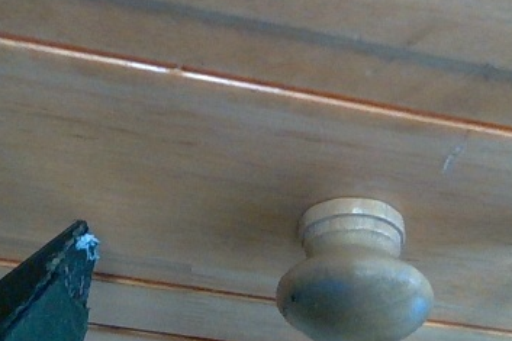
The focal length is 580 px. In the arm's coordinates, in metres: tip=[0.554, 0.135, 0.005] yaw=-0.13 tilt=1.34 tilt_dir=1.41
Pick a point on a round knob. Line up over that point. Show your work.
Round knob: at (356, 277)
Going straight down, the gripper lands at: (319, 235)
Gap right in the image ≈ 0.004 m
Gap up in the image ≈ -0.012 m
Image right, in the arm's axes = (cos(yaw), sin(yaw)) = (cos(-0.13), sin(-0.13)) = (0.992, -0.130)
Image up, in the arm's axes = (-sin(yaw), cos(yaw)) = (0.130, 0.992)
Move = gap right × image right + gap up × image up = 0.004 × (0.992, -0.130) + (-0.012) × (0.130, 0.992) = (0.002, -0.012) m
Goal = tip + move = (0.554, 0.135) + (0.002, -0.012) = (0.556, 0.123) m
Length of the move = √(0.002² + (-0.012)²) = 0.012 m
Lined up before the move (within 0.02 m)? 0.012 < 0.02, so yes
